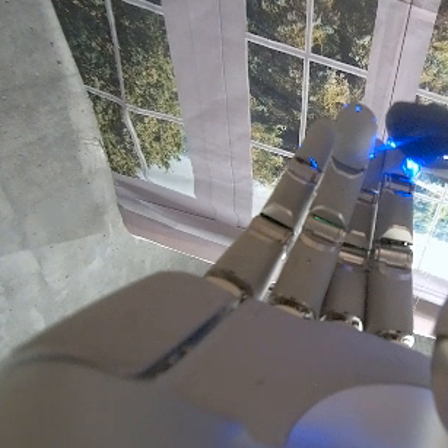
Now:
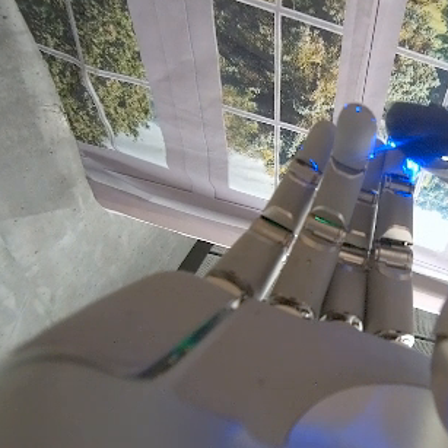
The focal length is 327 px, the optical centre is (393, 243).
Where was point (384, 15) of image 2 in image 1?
[406, 60]
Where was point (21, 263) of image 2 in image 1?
[52, 287]
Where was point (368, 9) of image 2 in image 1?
[391, 55]
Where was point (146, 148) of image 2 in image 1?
[176, 179]
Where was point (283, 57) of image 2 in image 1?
[310, 98]
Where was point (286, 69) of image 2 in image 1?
[312, 108]
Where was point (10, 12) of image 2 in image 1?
[64, 58]
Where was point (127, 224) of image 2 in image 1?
[151, 248]
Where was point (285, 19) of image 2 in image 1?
[313, 64]
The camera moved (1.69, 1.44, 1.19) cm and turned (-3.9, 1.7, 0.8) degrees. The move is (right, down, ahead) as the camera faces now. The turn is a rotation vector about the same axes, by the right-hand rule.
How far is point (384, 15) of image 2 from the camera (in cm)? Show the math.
Same point in image 1: (406, 60)
Lens distortion: small, but non-square pixels can throw off triangulation
Estimated depth ≈ 55.4 cm
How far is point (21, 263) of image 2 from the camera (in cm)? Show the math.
Same point in image 1: (52, 287)
Lens distortion: small
With the camera's turn undone = (52, 287) rotated by (3.9, -1.7, -0.8) degrees = (34, 270)
Disparity in x = 34 - 21 = 13 px
Pixels from centre = 34 - 393 = -359 px
Depth = (focal length · move right - pixels from centre · move ahead) / disparity = (327 · 1.69 - (-359) · 1.19) / 13 = (552.63 - (-427.21)) / 13 = 979.84 / 13 = 75.4 cm
